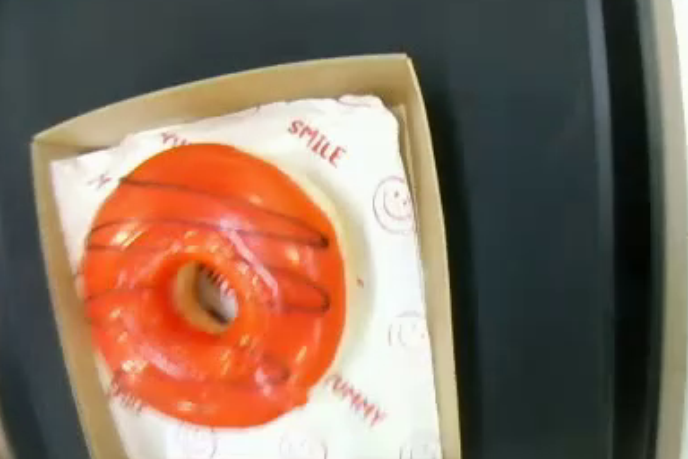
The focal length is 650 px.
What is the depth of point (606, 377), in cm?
20.8
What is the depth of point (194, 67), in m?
0.213
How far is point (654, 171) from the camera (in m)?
0.177
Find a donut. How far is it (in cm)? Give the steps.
Pixel: (178, 241)
Edges: (213, 144), (213, 425)
Apparent size = 425 − 144 = 281 px
True size ≈ 8.9 cm
Depth = focal length × true size ÷ apparent size = 650 × 8.9 ÷ 281 = 20.6 cm
